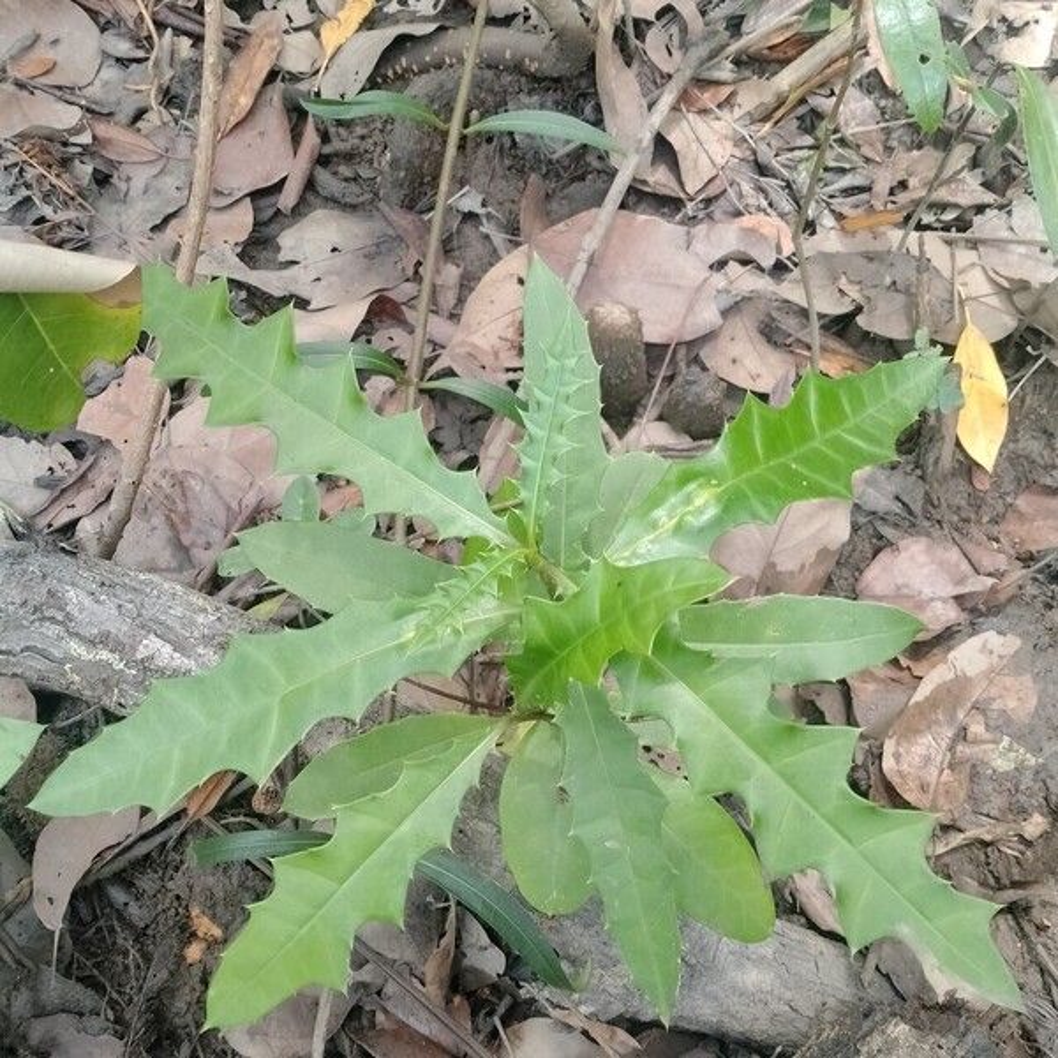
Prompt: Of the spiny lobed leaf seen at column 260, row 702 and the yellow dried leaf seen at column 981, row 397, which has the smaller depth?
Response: The spiny lobed leaf.

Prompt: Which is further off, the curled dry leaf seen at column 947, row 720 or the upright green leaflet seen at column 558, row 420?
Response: The curled dry leaf.

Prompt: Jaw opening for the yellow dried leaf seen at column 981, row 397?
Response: Roughly 18 millimetres.

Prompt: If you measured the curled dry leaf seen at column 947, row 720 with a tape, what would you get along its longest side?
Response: Roughly 73 millimetres.

